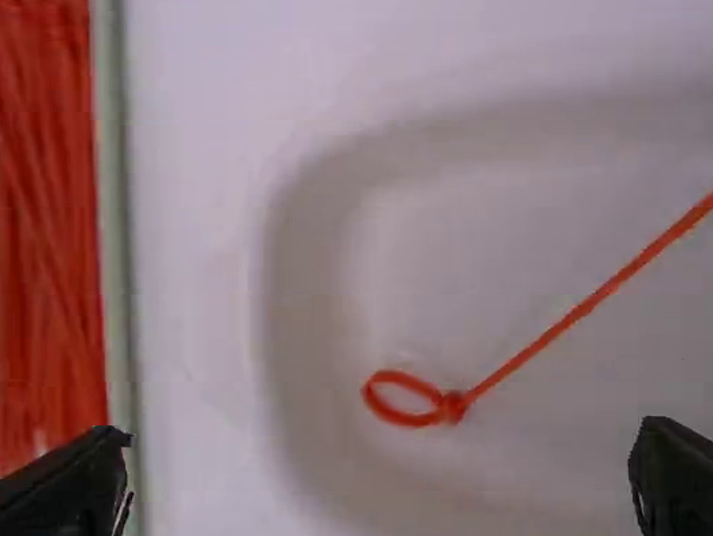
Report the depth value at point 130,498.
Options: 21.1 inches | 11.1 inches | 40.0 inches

11.1 inches

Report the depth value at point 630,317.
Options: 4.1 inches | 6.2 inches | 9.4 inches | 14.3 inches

6.2 inches

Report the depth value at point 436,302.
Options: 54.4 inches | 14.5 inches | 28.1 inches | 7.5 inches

7.5 inches

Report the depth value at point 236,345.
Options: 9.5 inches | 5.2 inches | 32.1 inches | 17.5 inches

9.5 inches

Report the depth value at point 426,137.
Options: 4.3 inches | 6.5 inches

6.5 inches

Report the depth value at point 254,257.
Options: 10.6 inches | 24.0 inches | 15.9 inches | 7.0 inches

7.0 inches

